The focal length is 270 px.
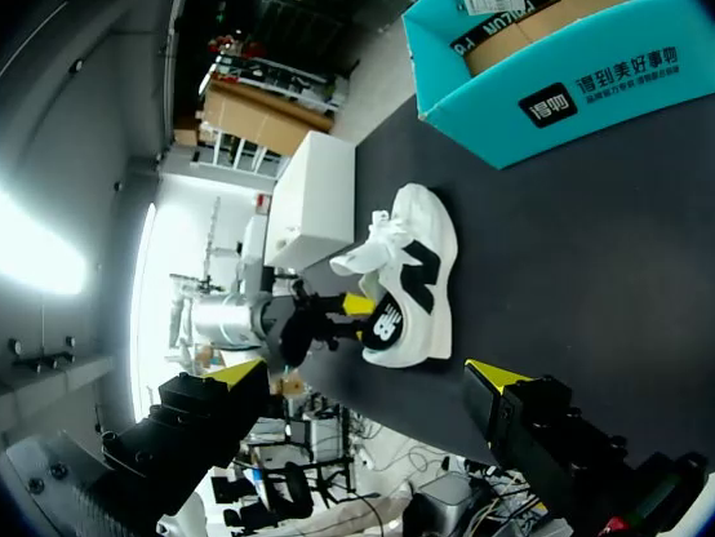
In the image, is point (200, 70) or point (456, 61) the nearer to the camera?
point (456, 61)

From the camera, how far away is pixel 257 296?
1.485ft

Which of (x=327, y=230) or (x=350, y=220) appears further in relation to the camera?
(x=350, y=220)

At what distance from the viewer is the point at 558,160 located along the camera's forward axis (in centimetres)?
25.3

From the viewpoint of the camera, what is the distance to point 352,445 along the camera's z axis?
1.819 m

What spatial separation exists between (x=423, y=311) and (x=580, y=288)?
8.07 inches

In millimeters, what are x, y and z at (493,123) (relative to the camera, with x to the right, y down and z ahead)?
(149, -160, 243)

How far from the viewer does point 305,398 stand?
235.3 cm

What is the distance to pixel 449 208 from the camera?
41.4cm

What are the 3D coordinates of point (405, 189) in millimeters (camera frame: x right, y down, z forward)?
(79, -130, 430)

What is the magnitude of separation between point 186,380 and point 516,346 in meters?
0.333

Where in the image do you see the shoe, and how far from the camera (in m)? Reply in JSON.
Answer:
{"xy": [411, 287], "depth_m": 0.362}

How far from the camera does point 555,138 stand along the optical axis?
0.237 metres

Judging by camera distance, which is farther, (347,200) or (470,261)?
(347,200)

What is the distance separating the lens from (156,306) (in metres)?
3.653

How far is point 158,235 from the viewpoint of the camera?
3.832m

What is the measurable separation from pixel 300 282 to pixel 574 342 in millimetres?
366

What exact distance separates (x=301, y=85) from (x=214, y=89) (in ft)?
3.656
